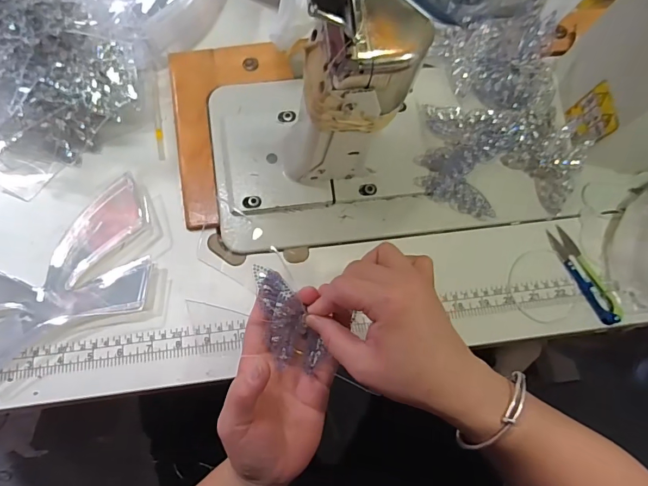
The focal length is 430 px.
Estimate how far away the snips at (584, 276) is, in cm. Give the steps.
Endpoints: (555, 227), (620, 322)
True size ≈ 11.1 cm
Size in the image = sqrt((620 - 555)^2 + (322 - 227)^2) = 115 px
Distance from the camera = focal length * true size / size in the image = 430 * 11.1 / 115 = 41.5 cm
